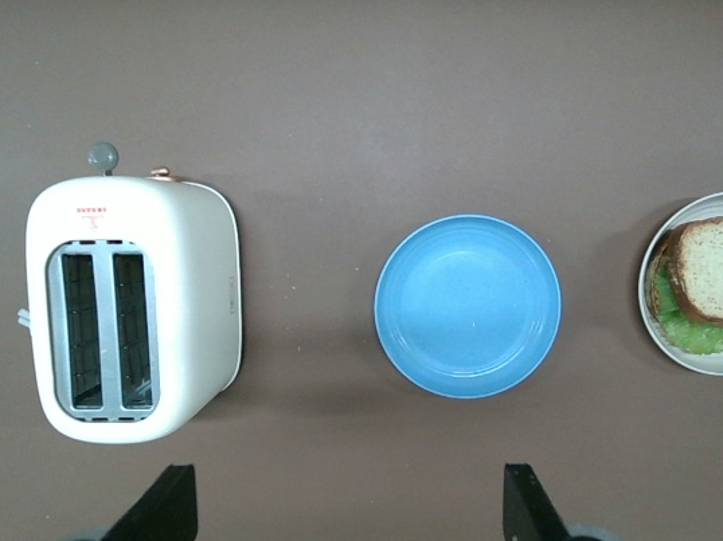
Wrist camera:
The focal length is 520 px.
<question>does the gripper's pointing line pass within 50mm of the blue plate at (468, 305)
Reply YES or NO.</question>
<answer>NO</answer>
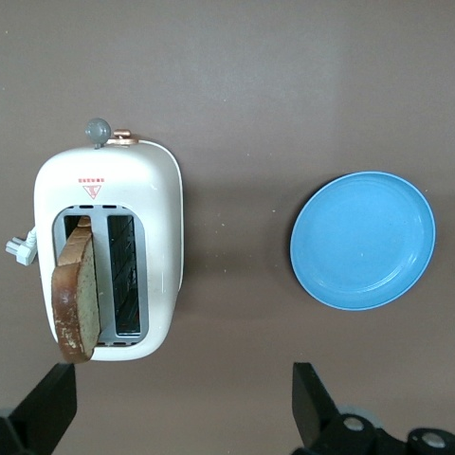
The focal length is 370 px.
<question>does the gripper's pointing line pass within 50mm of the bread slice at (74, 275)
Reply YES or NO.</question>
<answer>NO</answer>
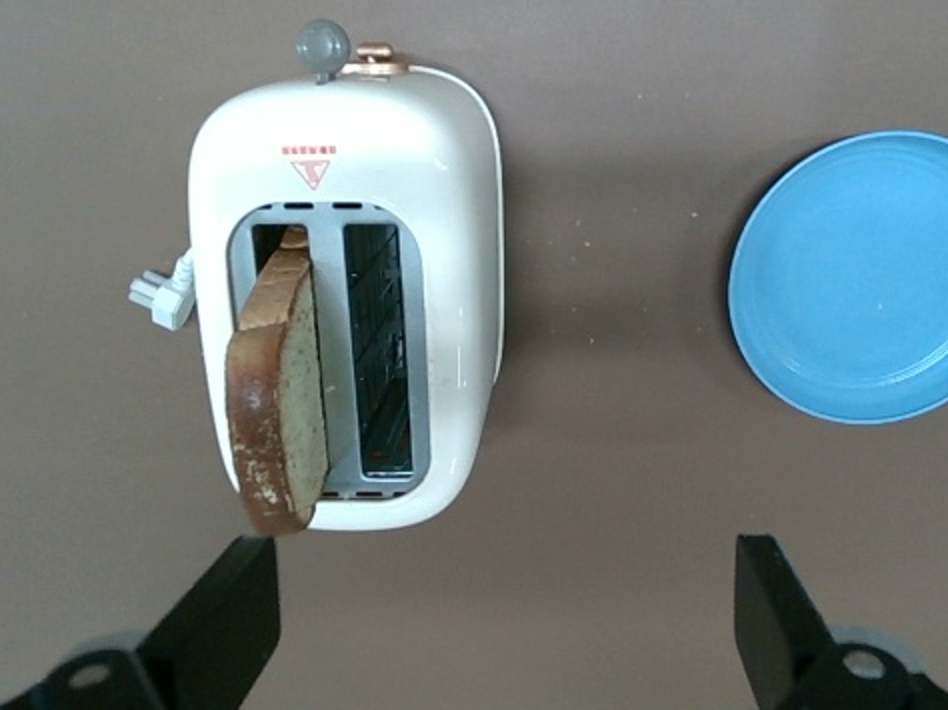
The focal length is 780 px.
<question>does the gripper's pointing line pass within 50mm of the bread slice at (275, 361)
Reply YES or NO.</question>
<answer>NO</answer>
